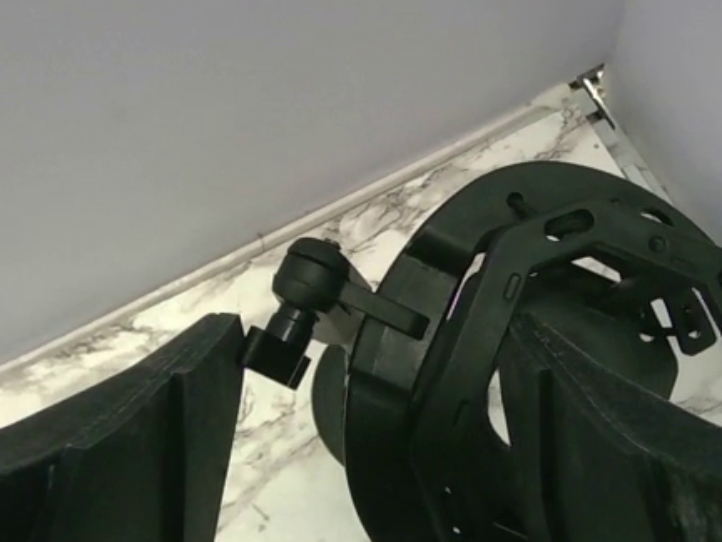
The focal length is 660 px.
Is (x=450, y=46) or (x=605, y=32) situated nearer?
(x=450, y=46)

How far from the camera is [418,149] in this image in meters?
0.46

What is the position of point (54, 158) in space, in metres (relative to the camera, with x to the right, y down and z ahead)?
(-0.146, -0.054, 0.319)

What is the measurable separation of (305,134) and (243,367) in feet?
0.85

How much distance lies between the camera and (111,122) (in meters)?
0.31

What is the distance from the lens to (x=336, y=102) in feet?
1.23

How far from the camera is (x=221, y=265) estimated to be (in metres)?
0.47

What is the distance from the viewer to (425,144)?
0.46 m

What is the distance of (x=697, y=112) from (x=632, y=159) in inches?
2.52

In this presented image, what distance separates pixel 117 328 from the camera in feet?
1.52

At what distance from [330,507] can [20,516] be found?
1.193 ft

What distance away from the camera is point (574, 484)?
0.09m

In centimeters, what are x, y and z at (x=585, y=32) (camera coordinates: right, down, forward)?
(14.9, -15.7, 41.8)

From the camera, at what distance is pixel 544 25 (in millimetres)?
391

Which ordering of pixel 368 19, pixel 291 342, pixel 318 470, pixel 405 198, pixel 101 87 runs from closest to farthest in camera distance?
pixel 291 342, pixel 101 87, pixel 368 19, pixel 318 470, pixel 405 198

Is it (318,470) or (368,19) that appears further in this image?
(318,470)

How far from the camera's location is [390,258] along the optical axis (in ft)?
1.46

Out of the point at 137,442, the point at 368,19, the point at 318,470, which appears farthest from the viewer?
the point at 318,470

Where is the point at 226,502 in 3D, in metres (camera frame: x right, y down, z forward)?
(-0.083, 0.143, 0.418)

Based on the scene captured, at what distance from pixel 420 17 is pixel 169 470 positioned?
0.958 feet

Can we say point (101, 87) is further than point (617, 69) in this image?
No

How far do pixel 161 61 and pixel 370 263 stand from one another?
203mm
